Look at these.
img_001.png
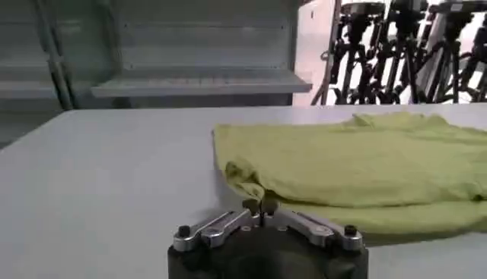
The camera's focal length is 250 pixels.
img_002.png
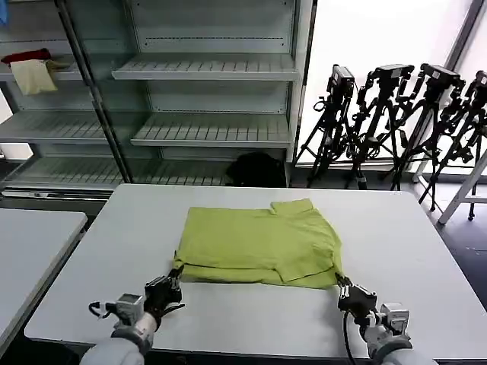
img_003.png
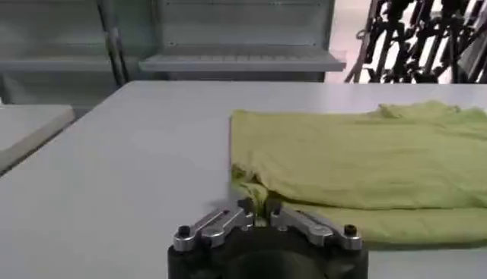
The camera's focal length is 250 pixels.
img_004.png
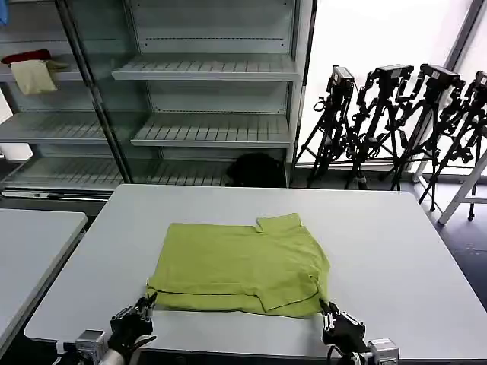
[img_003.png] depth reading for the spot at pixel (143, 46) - 115.8 centimeters.
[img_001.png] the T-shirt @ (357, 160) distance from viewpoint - 35.9 centimeters.
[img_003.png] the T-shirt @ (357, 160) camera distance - 33.9 centimeters.
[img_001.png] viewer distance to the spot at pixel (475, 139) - 42.7 centimeters.
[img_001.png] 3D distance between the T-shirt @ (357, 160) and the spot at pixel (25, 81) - 132.9 centimeters.
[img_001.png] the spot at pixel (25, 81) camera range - 105.9 centimeters.
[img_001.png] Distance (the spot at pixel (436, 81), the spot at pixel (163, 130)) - 150.5 centimeters.
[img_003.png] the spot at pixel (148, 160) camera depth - 34.4 centimeters.
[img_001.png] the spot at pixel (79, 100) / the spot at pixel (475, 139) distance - 112.6 centimeters.
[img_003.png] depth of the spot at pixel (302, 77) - 144.0 centimeters.
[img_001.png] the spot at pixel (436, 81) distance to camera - 133.9 centimeters.
